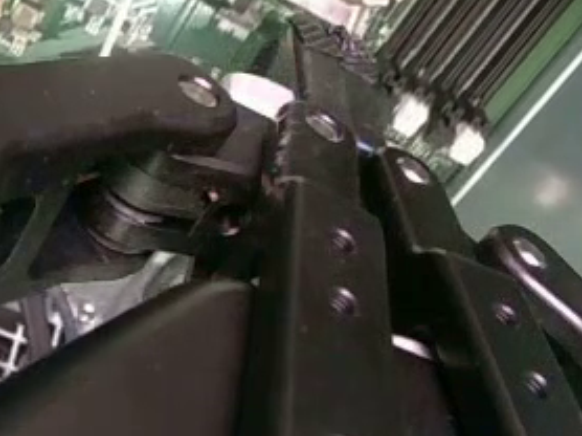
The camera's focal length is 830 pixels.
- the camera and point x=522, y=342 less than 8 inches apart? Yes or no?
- yes
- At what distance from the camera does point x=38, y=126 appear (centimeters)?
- 8.8 centimeters
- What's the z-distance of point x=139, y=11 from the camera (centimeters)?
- 22.7 centimeters
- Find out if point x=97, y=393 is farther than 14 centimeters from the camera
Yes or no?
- no
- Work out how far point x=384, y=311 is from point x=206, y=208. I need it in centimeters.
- 3.7 centimeters
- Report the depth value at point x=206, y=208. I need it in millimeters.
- 116 millimeters
